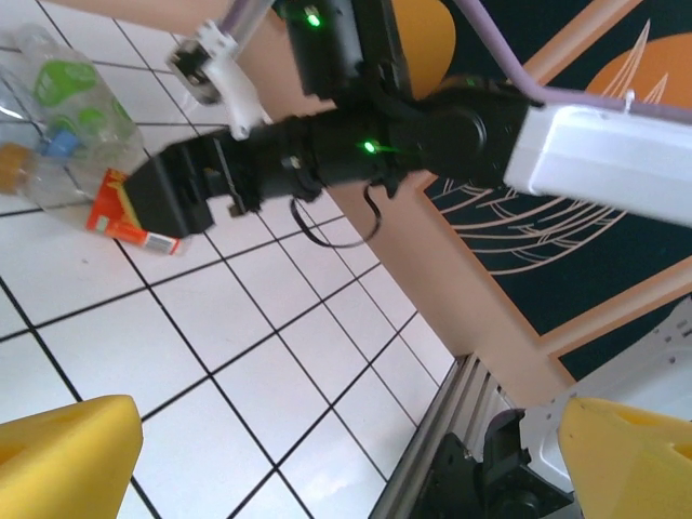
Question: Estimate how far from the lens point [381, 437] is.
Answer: 482 mm

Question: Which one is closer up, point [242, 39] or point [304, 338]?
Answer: point [304, 338]

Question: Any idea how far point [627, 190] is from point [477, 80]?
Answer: 111 mm

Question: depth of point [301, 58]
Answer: 272 mm

